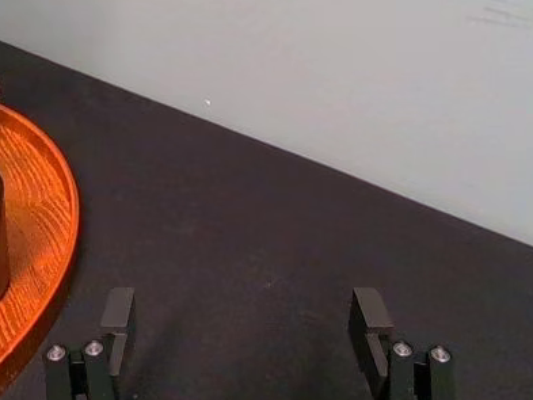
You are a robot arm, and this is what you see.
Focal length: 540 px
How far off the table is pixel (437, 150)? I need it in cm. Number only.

4.2

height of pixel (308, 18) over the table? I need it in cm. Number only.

10.8

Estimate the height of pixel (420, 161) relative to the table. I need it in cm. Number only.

3.0

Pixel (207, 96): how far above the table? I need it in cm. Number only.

1.8

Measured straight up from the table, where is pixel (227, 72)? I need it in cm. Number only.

4.5

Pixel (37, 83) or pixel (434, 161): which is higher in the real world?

pixel (434, 161)

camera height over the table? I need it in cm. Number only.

22.2

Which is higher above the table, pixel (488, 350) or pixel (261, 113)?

pixel (261, 113)

